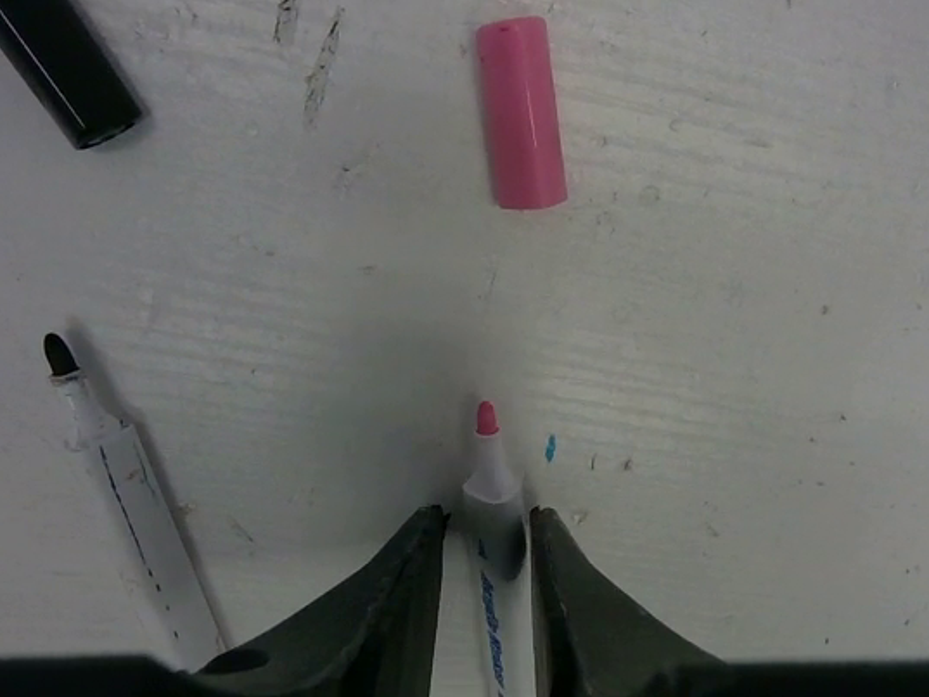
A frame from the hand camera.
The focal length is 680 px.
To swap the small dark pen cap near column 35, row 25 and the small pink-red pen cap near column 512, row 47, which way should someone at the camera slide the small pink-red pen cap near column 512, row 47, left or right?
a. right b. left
b.
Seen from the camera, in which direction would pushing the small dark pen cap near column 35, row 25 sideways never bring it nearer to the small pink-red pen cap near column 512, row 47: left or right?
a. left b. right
a.
